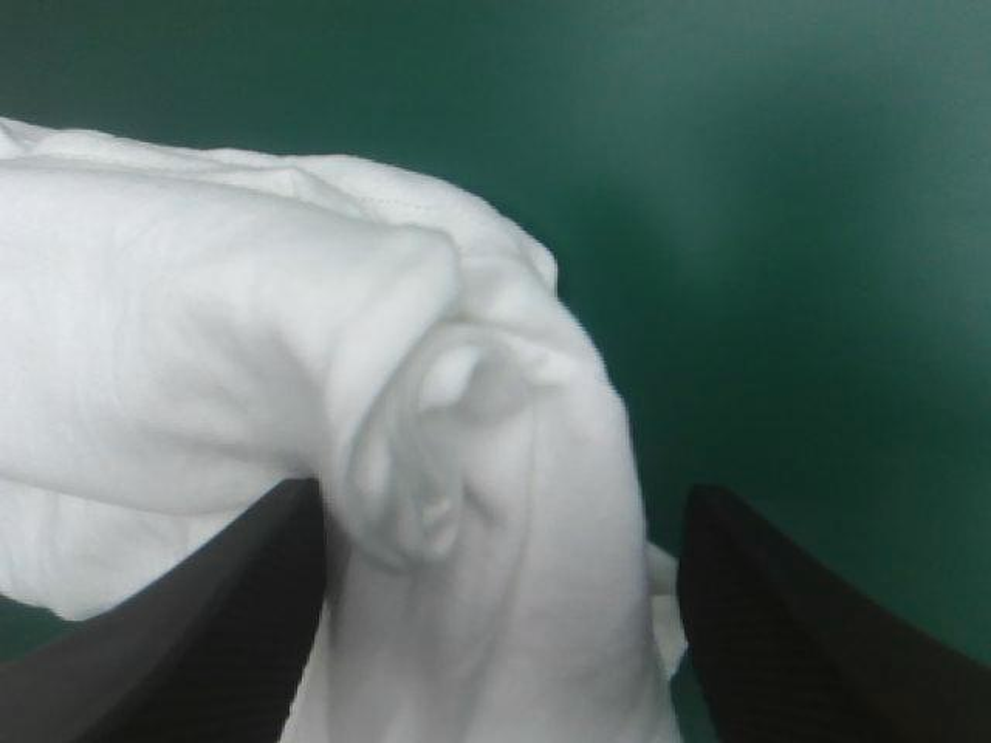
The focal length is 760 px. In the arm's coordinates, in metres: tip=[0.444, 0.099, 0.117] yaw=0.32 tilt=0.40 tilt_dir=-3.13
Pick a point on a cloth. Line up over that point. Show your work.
Cloth: at (233, 321)
Spot straight below the gripper: (502, 536)
Offset right in the image ≈ -0.036 m
Offset up in the image ≈ 0.035 m
Image right, in the arm's axes = (cos(yaw), sin(yaw)) = (cos(0.32), sin(0.32)) = (0.949, 0.315)
Image up, in the arm's axes = (-sin(yaw), cos(yaw)) = (-0.315, 0.949)
Move = offset right × image right + offset up × image up = -0.036 × (0.949, 0.315) + 0.035 × (-0.315, 0.949) = (-0.045, 0.022) m
New position = tip + move = (0.444, 0.099) + (-0.045, 0.022) = (0.399, 0.121) m
Length of the move = √((-0.045)² + 0.022²) = 0.050 m
Already lined up (within 0.02 m)? 0.050 ≥ 0.02, so no
